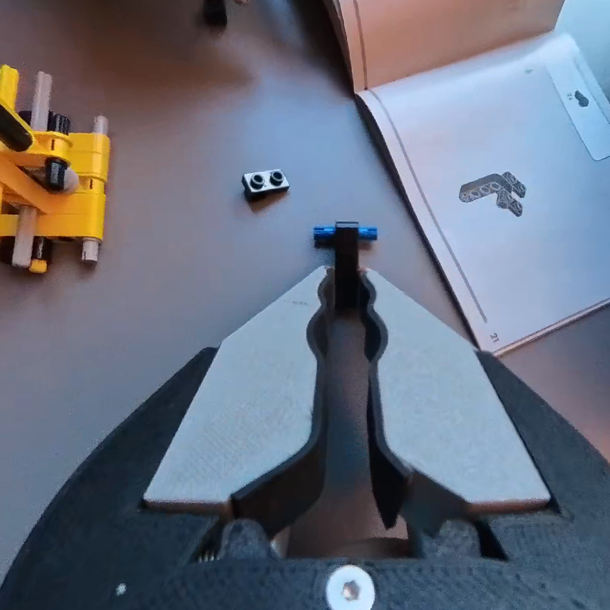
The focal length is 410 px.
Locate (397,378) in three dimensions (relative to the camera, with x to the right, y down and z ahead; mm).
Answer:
(20, 16, 86)

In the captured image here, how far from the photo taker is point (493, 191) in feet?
0.52

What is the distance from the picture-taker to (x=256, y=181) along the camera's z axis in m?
0.15

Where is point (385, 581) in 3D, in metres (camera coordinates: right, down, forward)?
(0.010, 0.034, 0.049)

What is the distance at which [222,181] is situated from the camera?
16.4 cm

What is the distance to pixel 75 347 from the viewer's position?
0.15 metres

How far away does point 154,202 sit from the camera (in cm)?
16.2

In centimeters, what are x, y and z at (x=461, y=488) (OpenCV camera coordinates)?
(2.5, 3.0, 6.3)

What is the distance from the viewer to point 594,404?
0.465 feet

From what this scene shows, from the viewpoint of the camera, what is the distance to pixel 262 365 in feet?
0.30

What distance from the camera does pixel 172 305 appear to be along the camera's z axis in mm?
153

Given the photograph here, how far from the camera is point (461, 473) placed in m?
0.07
